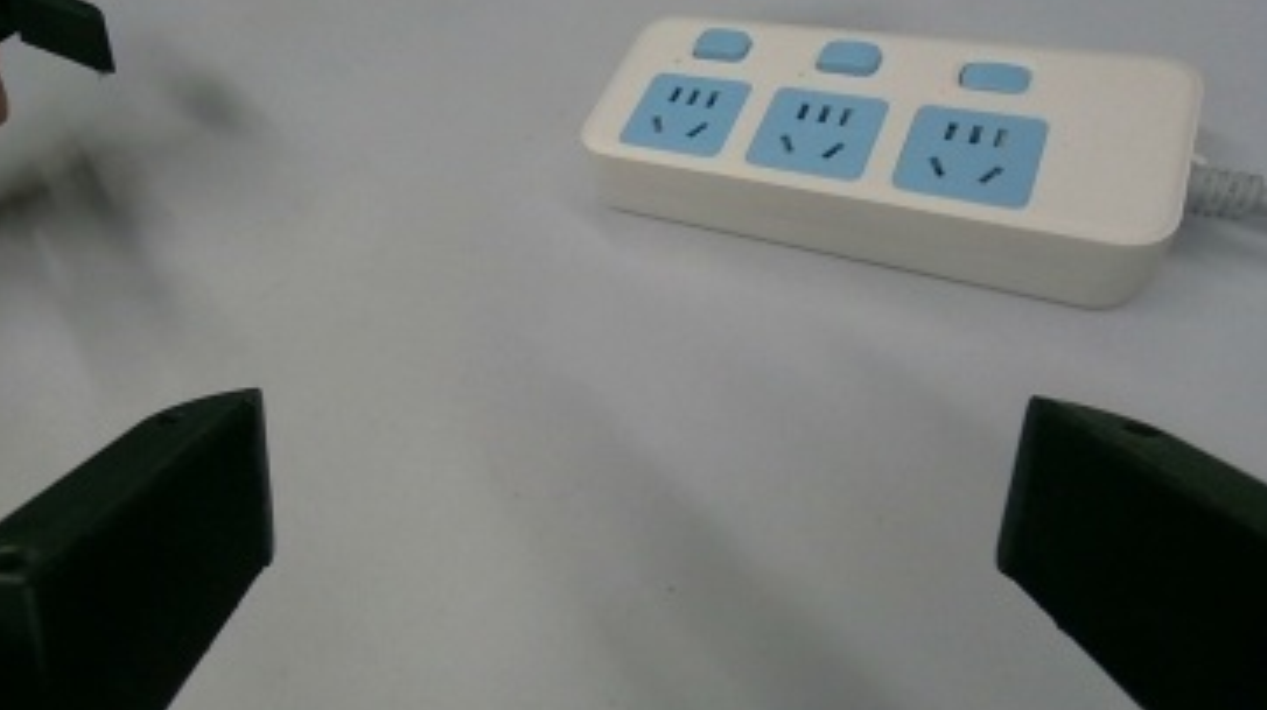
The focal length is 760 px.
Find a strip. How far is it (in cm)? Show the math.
Pixel: (894, 152)
Endpoints: (582, 133), (1192, 188)
Size in the image = sqrt((1192 - 582)^2 + (188 - 133)^2) = 612 px
True size: about 16.5 cm
Depth = focal length * true size / size in the image = 760 * 16.5 / 612 = 20.5 cm
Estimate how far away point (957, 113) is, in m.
0.217
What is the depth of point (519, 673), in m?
0.195
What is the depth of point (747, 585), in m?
0.192
